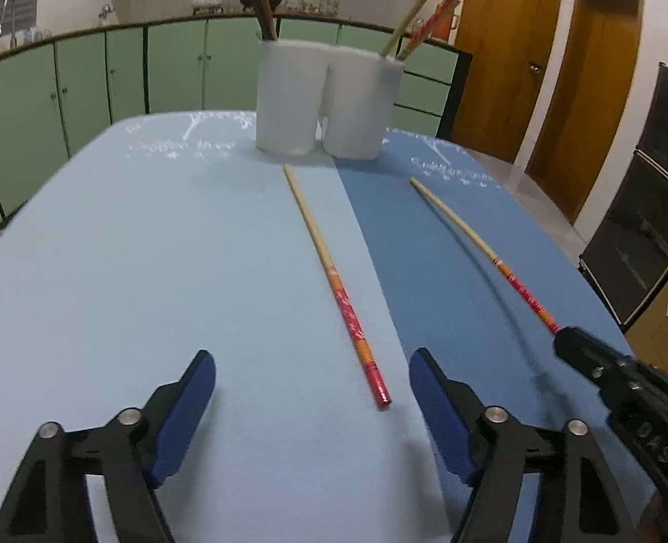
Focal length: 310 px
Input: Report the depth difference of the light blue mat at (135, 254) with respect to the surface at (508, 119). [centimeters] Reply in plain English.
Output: Just about -202.3 cm.
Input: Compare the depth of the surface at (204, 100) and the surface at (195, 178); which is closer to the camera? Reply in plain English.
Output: Looks like the surface at (195, 178).
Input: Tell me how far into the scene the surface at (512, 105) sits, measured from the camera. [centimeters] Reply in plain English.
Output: 210.0 cm or so.
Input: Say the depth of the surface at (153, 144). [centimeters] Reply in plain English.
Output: It's about 29.6 cm away.
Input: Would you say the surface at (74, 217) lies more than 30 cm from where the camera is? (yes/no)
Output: No.
